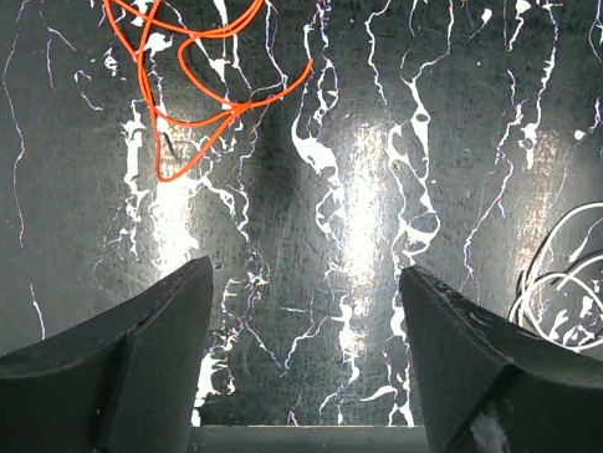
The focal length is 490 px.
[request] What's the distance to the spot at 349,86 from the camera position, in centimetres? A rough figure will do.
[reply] 27cm
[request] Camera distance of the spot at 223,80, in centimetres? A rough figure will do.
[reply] 26cm
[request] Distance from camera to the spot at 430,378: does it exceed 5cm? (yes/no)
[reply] yes
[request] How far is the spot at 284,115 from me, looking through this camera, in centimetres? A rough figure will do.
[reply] 27cm
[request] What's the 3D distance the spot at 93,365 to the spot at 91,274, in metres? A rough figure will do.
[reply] 0.23m
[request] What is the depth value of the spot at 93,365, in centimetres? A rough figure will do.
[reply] 7cm
